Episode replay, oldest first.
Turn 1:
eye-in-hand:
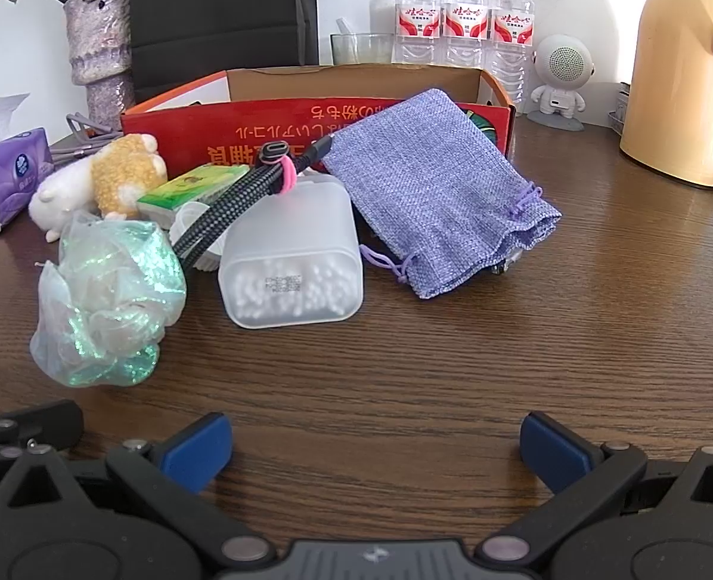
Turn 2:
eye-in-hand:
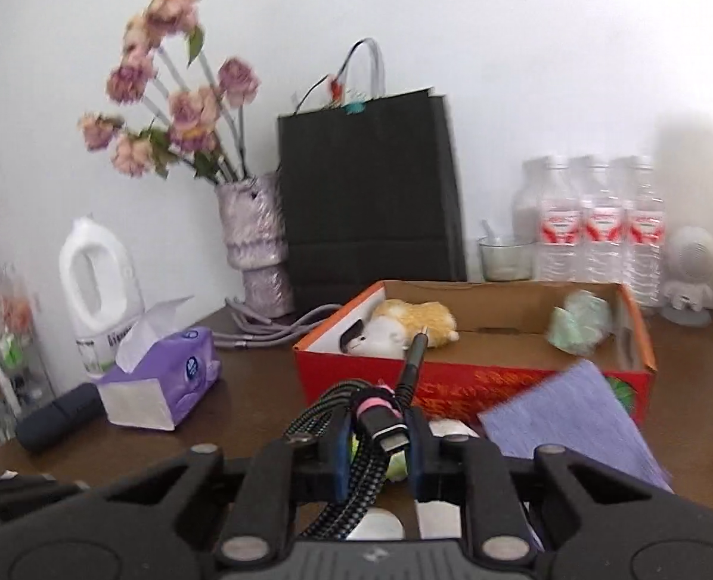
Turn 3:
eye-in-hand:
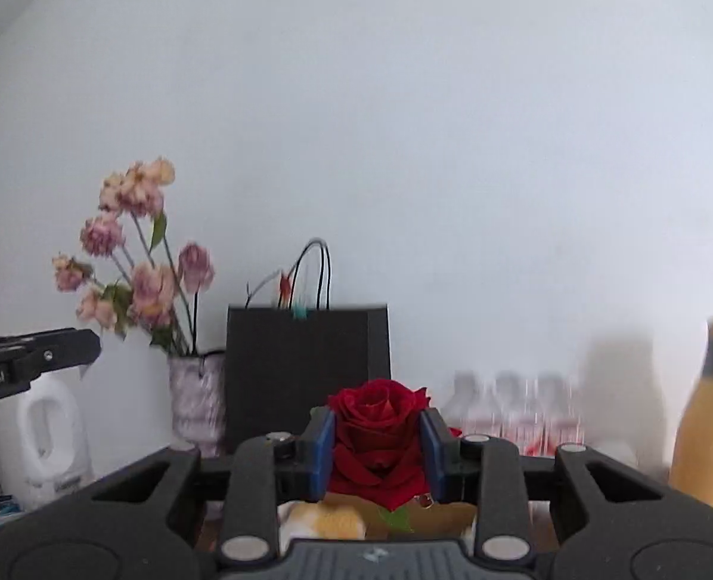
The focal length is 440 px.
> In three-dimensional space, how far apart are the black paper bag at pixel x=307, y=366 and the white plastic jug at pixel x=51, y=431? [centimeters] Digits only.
41.0
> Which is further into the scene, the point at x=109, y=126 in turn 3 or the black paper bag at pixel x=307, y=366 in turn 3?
point at x=109, y=126 in turn 3
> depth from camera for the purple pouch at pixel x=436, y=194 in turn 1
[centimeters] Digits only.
24.9
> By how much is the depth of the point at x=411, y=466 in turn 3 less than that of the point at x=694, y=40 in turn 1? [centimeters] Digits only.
17.9
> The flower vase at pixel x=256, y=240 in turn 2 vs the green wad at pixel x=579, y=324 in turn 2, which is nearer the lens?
green wad
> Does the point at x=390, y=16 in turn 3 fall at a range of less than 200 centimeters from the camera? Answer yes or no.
yes
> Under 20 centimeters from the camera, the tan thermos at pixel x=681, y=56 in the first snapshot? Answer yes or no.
no
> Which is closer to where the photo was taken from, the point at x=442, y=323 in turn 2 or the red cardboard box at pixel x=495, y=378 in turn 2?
red cardboard box at pixel x=495, y=378 in turn 2
